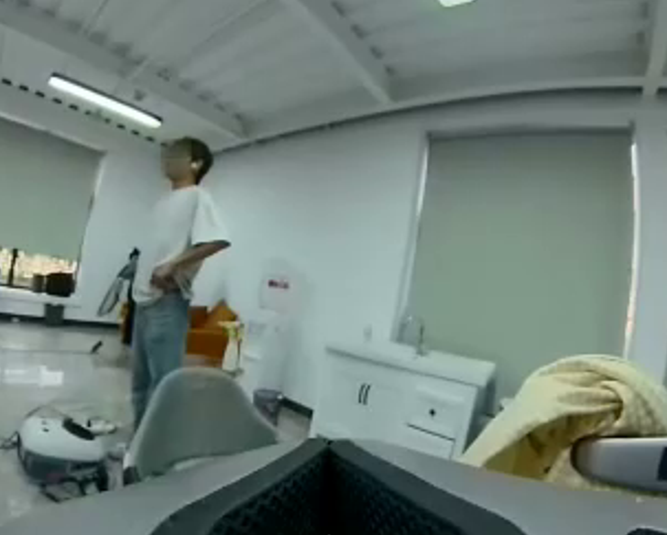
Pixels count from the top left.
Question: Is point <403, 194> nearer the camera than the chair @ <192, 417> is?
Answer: No.

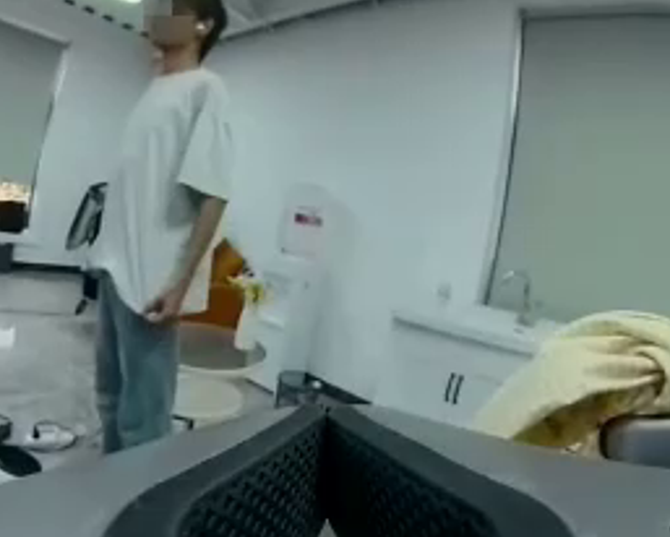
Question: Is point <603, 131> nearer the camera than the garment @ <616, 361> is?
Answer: No.

